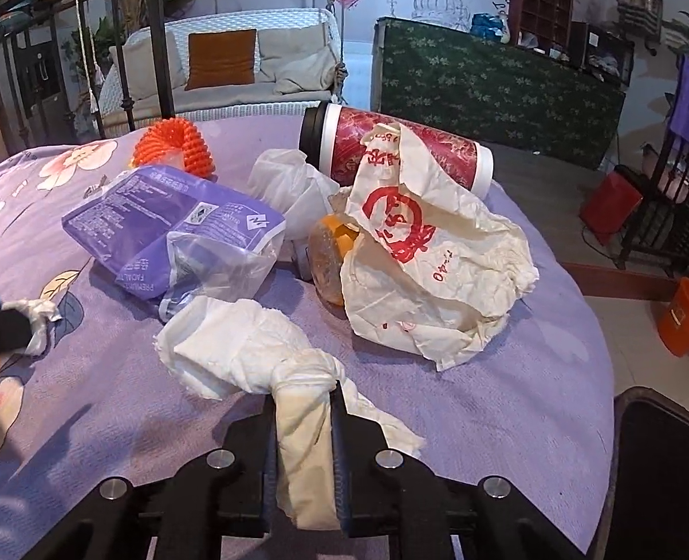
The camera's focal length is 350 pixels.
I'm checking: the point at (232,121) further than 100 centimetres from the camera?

No

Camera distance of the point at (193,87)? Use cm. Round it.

Approximately 151 centimetres.

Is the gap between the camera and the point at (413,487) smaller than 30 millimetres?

No

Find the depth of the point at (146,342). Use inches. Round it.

Close to 7 inches.

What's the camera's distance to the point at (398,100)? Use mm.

It's about 2034 millimetres away.

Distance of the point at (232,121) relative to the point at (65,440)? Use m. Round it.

It's about 0.46 metres.

